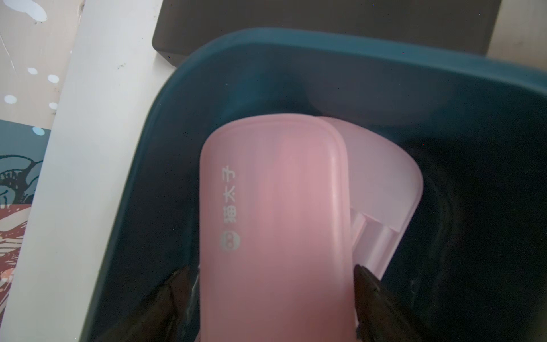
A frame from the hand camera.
The pink case at [375, 183] — how far ahead of the fingertips along the approach axis? Measure in centimeters. Roughly is fine. Roughly 2 centimetres.
How would you describe where the dark teal plastic tub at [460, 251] is, relative to the fingers, on all three gripper axes? Measure in centimeters. Roughly is fine. Right 10 centimetres, up 1 centimetre and forward 1 centimetre.
What's the horizontal offset of the pink case at [375, 183] from the tool tip in this view? Measure in centimeters. Roughly is fine. Right 5 centimetres.
Up or down from the gripper's aim in the wrist cam: how far to the pink case at [375, 183]? Measure in centimeters. Roughly is fine. Up 4 centimetres.
